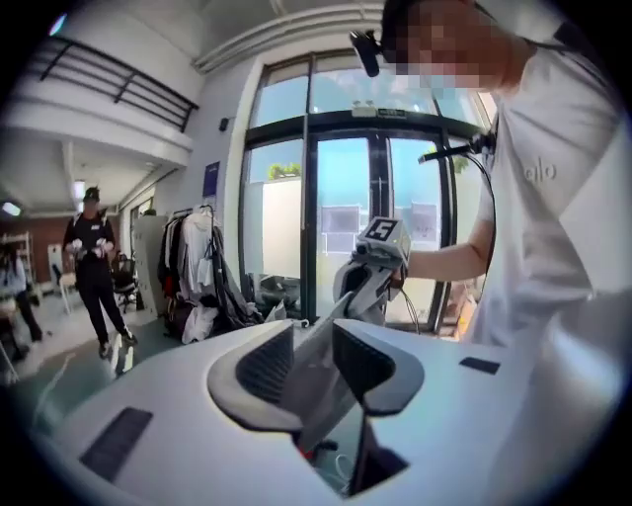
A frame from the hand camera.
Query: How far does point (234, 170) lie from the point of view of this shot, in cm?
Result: Approx. 157.6 centimeters.
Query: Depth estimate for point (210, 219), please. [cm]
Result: Approx. 136.8 centimeters.
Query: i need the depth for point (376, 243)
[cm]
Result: Approx. 25.9 centimeters.
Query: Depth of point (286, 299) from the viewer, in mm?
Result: Approx. 1940 millimeters.
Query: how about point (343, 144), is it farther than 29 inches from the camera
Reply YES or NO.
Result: YES.
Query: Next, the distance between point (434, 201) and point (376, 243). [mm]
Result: Approx. 1652 millimeters.
